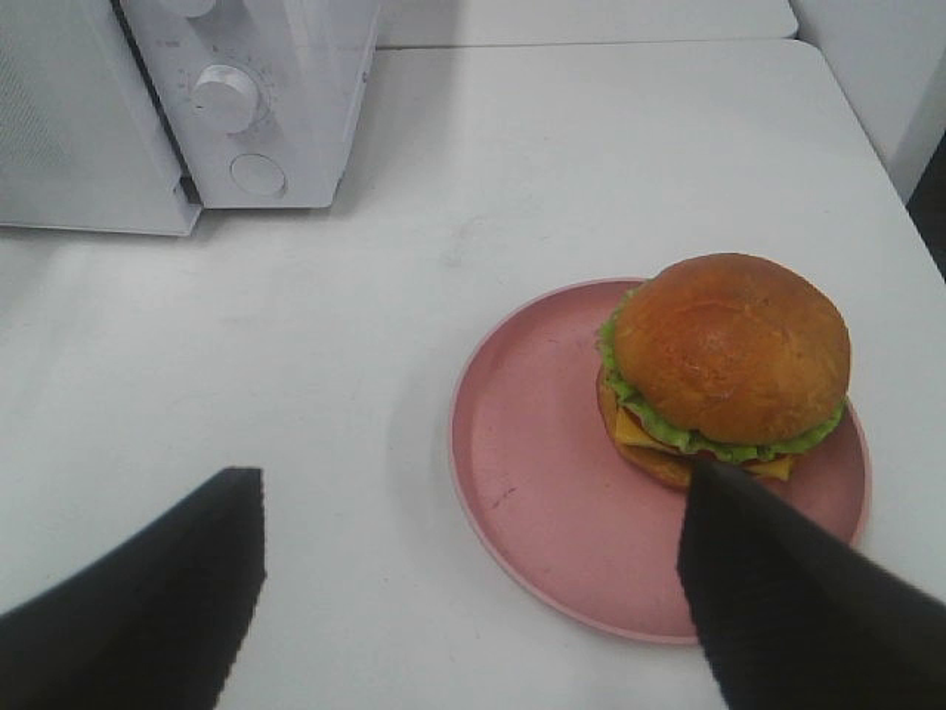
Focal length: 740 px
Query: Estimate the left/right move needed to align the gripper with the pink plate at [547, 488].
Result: right: 0.044 metres
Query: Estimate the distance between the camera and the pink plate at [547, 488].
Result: roughly 0.384 metres
